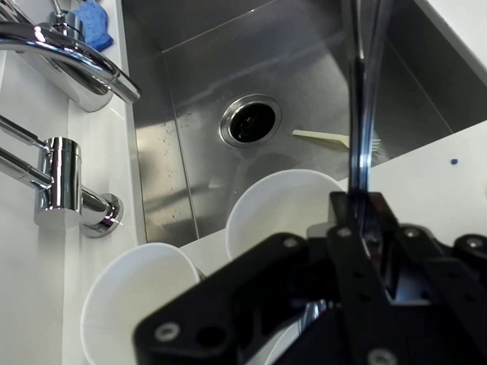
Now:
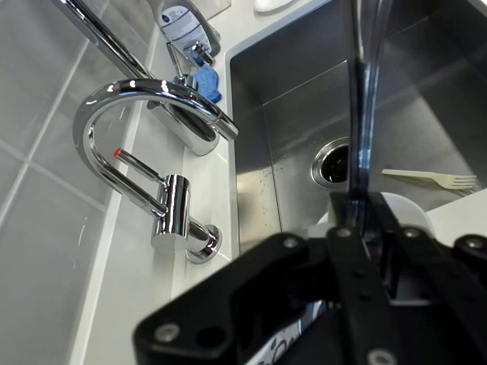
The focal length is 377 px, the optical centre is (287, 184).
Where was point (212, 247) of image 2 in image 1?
[112, 218]
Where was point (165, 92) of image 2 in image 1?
[40, 42]
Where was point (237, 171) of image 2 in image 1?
[136, 129]
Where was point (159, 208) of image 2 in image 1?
[42, 179]
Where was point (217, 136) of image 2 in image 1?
[112, 93]
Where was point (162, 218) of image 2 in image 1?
[47, 191]
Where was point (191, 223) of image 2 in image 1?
[84, 194]
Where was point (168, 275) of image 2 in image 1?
[58, 254]
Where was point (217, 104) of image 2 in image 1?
[109, 54]
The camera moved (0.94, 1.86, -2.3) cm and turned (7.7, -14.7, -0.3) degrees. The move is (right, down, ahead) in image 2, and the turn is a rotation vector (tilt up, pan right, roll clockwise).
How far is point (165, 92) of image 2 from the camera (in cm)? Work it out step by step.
Same point in image 1: (40, 42)
Lens distortion: small
Corrected for the turn = (40, 42) rotated by (-7.7, 14.7, 0.3) degrees = (167, 109)
Disparity in y = 109 - 92 = 17 px
Pixels from centre = 109 - 184 = -75 px
Depth = (focal length · move down - pixels from centre · move ahead) / disparity = (377 · 1.86 - (-75) · (-2.3)) / 17 = (701.22 - 172.5) / 17 = 528.72 / 17 = 31.1 cm
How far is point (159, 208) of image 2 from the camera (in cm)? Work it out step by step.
Same point in image 1: (42, 179)
Lens distortion: small
Corrected for the turn = (42, 179) rotated by (-7.7, 14.7, 0.3) degrees = (161, 227)
Disparity in y = 227 - 208 = 19 px
Pixels from centre = 227 - 184 = 43 px
Depth = (focal length · move down - pixels from centre · move ahead) / disparity = (377 · 1.86 - 43 · (-2.3)) / 19 = (701.22 - (-98.9)) / 19 = 800.12 / 19 = 42.1 cm
